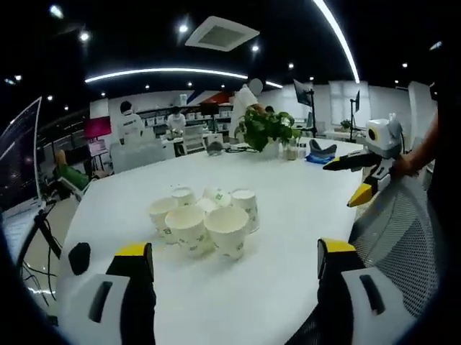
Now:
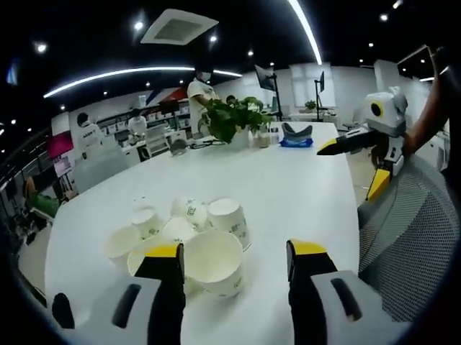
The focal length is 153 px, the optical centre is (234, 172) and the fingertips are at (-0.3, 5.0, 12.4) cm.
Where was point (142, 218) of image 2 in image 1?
[180, 194]
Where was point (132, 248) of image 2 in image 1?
[170, 210]
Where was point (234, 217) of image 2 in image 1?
[248, 202]
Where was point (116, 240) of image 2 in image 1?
[157, 205]
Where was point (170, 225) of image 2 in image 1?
[200, 203]
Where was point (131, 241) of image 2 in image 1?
[170, 206]
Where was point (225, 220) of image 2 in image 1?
[241, 203]
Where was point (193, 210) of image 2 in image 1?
[220, 196]
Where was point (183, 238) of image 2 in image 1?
[209, 211]
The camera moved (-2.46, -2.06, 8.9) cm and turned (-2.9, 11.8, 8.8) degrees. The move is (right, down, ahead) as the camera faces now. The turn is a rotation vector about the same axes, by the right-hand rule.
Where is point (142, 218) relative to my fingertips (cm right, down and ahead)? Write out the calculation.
Same point in image 1: (180, 194)
Lens distortion: too large to triangulate
Depth by eye ≈ 21.4 cm
Right of the camera ≈ -15.5 cm
Down from the camera ≈ 7.9 cm
Offset = (right, down, depth) − fingertips = (-15.5, 7.9, 21.4) − (-0.3, 5.0, 12.4) = (-15.2, 2.9, 9.0) cm
Is that point where the fingertips would close? no
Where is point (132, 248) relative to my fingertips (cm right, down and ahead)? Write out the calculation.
Same point in image 1: (170, 210)
Lens distortion: too large to triangulate
Depth by eye ≈ 15.1 cm
Right of the camera ≈ -13.7 cm
Down from the camera ≈ 10.2 cm
Offset = (right, down, depth) − fingertips = (-13.7, 10.2, 15.1) − (-0.3, 5.0, 12.4) = (-13.4, 5.2, 2.7) cm
Is that point where the fingertips would close? no
